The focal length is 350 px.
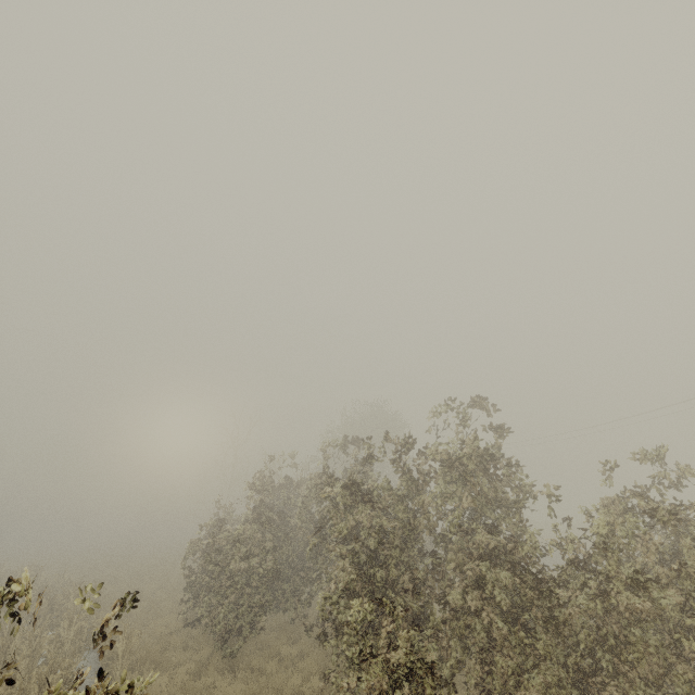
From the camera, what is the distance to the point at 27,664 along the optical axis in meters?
9.73

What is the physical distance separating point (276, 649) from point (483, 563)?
8620mm

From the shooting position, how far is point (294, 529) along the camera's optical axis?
1584cm

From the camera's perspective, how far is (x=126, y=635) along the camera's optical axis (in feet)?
37.5

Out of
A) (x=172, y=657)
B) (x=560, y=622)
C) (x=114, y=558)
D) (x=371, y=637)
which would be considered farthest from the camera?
(x=114, y=558)

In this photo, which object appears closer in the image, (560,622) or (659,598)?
(659,598)

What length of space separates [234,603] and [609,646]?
11.0 meters

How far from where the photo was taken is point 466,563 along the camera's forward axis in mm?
8594

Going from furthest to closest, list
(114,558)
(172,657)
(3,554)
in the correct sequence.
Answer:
(3,554) > (114,558) > (172,657)

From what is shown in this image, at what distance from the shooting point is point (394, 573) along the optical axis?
29.3 ft

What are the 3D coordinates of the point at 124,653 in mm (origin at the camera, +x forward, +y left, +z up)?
(10719, 6883, -9429)

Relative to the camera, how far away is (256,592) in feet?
43.3

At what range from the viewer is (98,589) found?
323 centimetres

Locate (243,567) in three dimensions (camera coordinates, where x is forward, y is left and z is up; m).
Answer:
(11.67, 3.48, -7.39)

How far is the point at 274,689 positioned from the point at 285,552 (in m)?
4.49

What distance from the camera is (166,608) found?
16.7 m

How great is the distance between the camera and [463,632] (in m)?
7.61

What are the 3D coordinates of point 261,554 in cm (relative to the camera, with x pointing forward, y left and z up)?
(1250, 311, -744)

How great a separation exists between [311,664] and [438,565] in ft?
17.2

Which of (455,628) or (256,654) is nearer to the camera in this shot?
(455,628)

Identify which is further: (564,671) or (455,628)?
(455,628)
